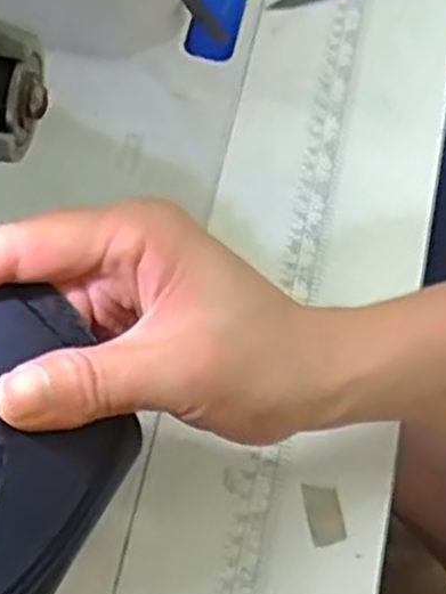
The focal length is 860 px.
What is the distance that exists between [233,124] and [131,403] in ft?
0.88

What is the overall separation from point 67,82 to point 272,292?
25.9cm

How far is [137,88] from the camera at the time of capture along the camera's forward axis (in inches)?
18.74

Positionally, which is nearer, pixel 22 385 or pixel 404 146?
pixel 22 385

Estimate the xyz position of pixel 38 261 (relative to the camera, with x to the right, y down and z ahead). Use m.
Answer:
(-0.051, -0.010, 0.240)

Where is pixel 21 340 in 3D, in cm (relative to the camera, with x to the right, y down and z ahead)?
(-5.8, 1.2, 24.9)

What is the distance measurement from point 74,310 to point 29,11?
256mm

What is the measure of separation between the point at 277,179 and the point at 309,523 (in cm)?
18.2

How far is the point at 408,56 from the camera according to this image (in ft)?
1.59

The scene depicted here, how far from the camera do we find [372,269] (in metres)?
0.45

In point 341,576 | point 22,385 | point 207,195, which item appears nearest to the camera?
point 22,385

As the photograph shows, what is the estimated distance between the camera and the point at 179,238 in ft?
0.84

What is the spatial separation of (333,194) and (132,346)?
241mm

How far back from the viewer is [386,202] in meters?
0.45

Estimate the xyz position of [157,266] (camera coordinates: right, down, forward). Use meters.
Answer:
(-0.019, -0.009, 0.249)

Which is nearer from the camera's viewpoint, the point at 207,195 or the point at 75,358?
the point at 75,358

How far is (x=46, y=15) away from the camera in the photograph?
18.09 inches

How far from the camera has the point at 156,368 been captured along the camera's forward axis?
23.9cm

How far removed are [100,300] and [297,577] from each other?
0.19 m

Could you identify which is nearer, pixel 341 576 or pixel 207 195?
pixel 341 576

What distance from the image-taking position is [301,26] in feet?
1.65

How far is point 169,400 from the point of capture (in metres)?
0.24

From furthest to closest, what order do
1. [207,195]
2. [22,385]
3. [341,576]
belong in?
[207,195] > [341,576] > [22,385]
